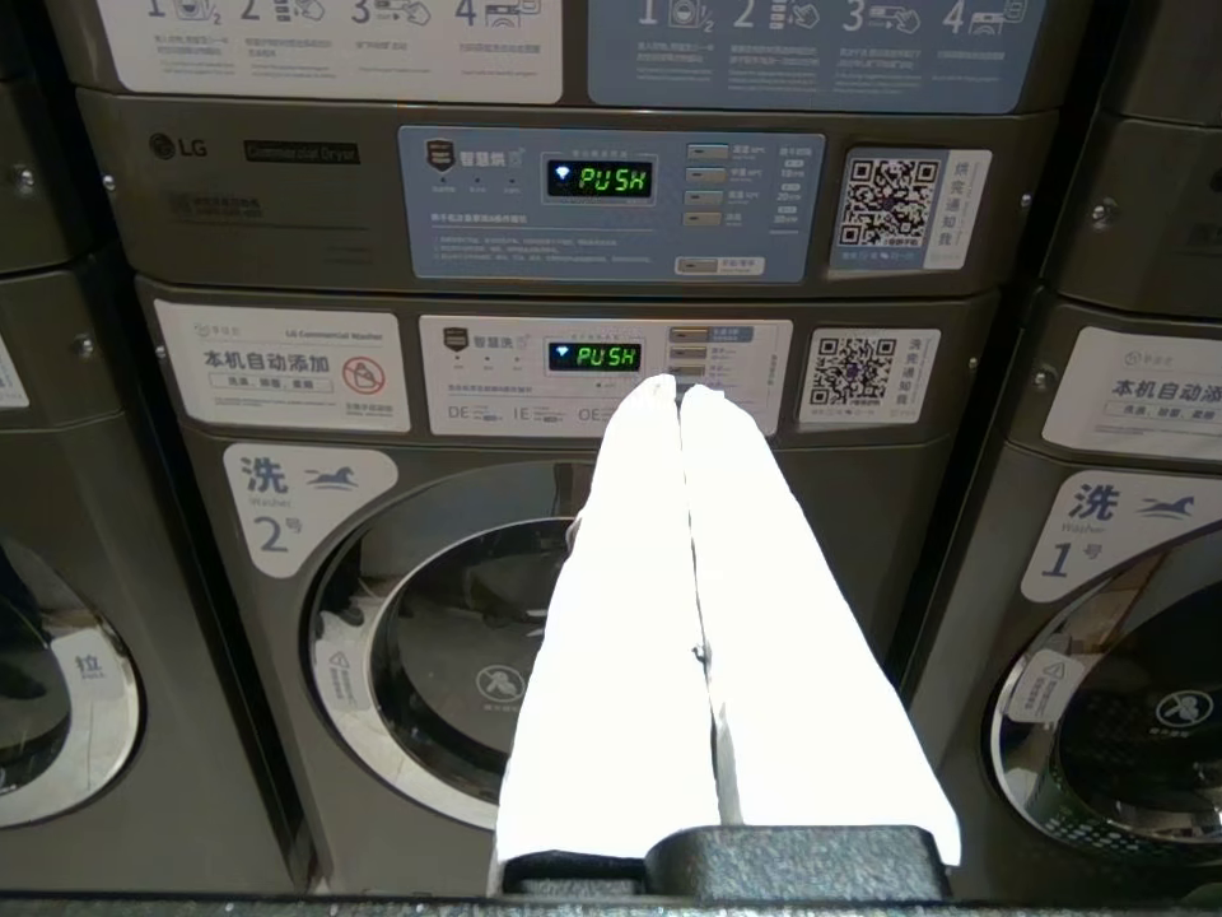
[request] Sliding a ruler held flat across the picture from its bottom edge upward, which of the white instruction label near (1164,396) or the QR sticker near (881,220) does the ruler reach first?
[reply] the white instruction label
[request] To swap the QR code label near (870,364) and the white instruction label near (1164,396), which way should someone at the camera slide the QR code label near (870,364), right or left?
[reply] right
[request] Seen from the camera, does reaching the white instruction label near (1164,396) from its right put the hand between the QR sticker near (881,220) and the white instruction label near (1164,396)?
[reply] no
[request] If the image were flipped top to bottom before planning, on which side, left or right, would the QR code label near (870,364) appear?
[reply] right
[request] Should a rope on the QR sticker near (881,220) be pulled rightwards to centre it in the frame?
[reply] no
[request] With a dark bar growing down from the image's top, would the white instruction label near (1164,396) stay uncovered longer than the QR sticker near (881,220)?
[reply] yes
